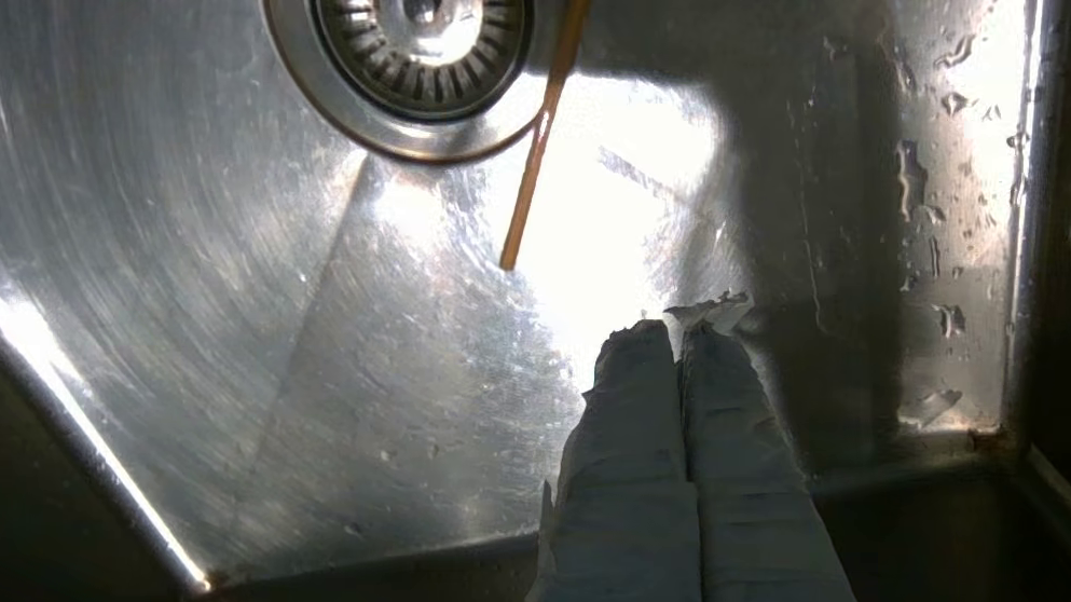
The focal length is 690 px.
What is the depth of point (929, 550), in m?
0.32
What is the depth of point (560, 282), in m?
0.32
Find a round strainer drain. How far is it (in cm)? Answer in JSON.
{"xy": [422, 71], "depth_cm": 28.7}
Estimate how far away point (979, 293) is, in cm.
31.8
